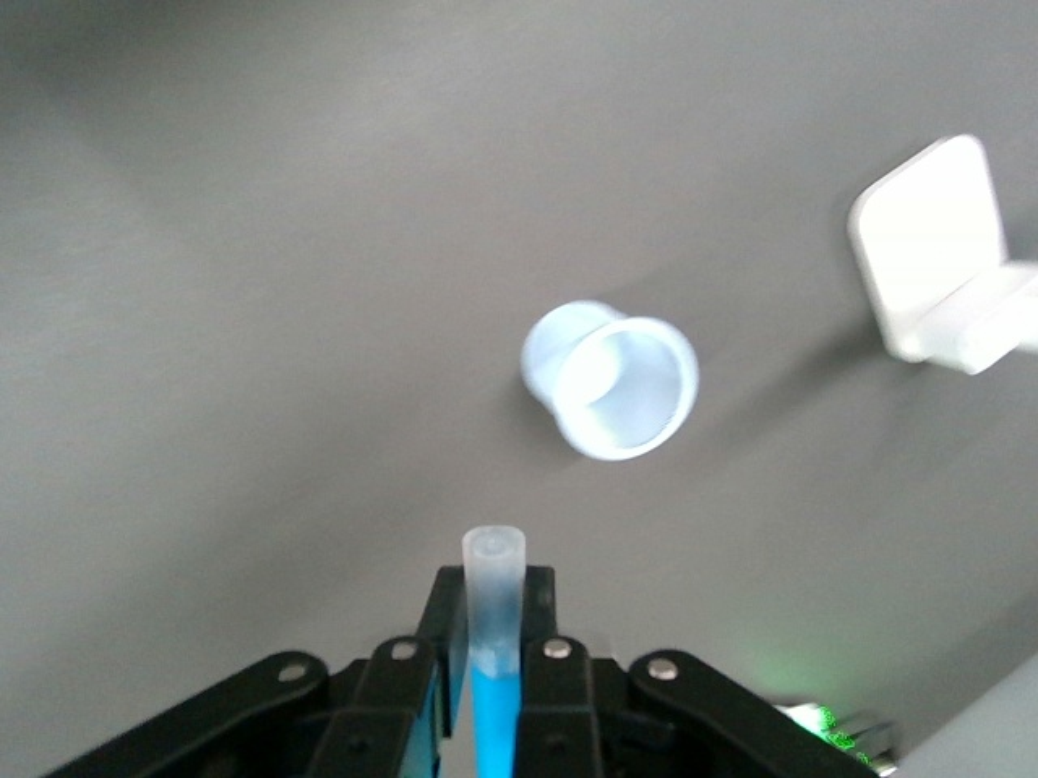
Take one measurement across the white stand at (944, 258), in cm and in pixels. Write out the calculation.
Real size ≈ 18.1 cm
Edge pixels: (908, 160), (985, 369)
Apparent size = √((985 - 908)² + (369 - 160)²) = 223 px
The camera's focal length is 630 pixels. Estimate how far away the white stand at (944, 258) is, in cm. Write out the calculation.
Distance = focal length · real size / apparent size = 630 · 18.1 / 223 = 51.1 cm
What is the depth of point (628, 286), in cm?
47.7
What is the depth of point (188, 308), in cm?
39.6
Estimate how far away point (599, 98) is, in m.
0.431
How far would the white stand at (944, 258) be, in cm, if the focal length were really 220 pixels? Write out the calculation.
Distance = focal length · real size / apparent size = 220 · 18.1 / 223 = 17.9 cm
